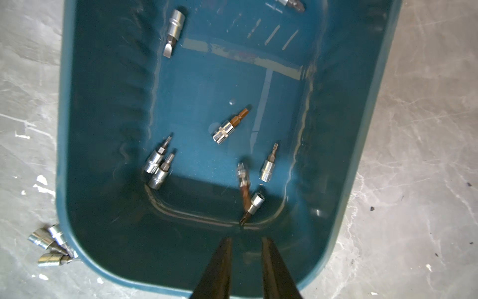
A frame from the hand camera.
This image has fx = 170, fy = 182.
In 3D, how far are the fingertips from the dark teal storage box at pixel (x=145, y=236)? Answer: 8.6 centimetres
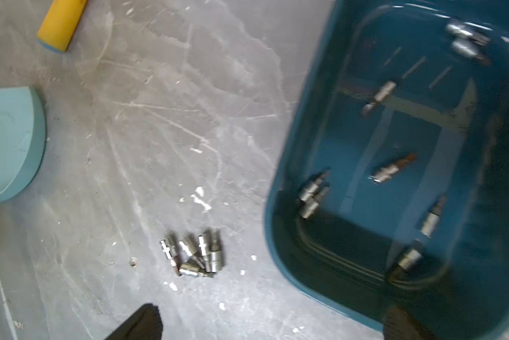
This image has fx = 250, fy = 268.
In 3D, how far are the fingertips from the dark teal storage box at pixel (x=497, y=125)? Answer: 23.1 centimetres
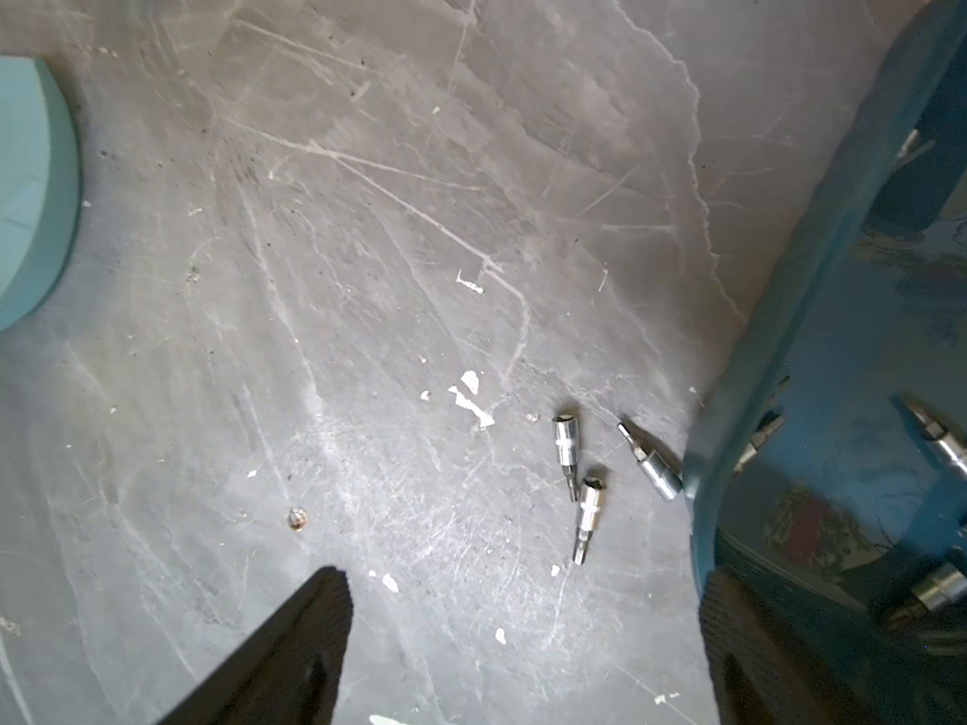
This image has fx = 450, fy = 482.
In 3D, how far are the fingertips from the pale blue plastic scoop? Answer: 29.4 centimetres
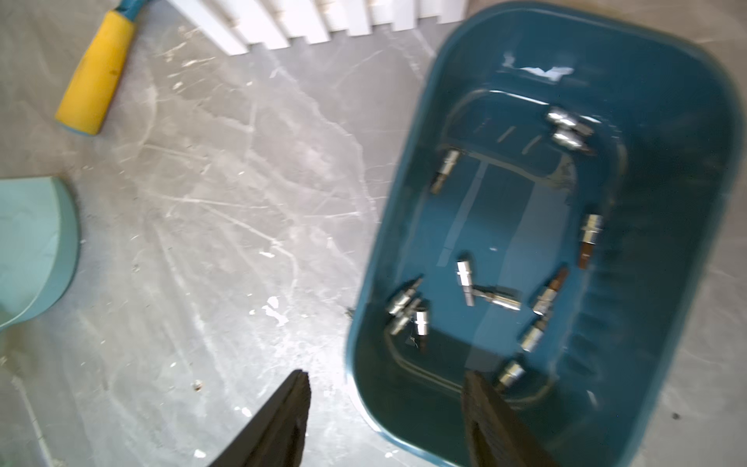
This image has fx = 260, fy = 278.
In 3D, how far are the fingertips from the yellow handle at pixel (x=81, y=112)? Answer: 32.2 centimetres
